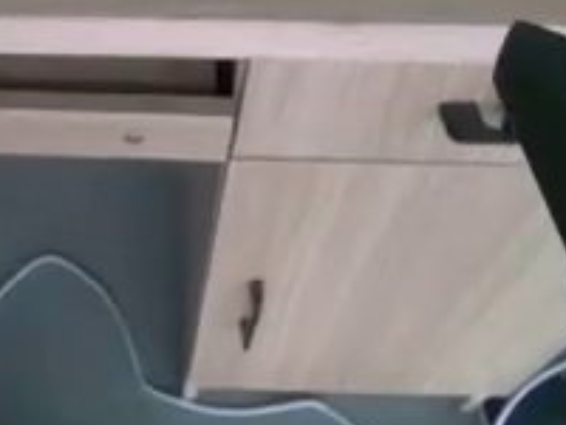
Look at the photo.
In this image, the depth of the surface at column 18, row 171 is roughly 1098 millimeters.
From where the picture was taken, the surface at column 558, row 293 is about 803 millimeters away.
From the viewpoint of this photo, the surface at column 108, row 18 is 433 millimeters away.
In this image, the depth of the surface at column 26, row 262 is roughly 1051 millimeters.
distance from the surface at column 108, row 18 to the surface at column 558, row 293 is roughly 495 millimeters
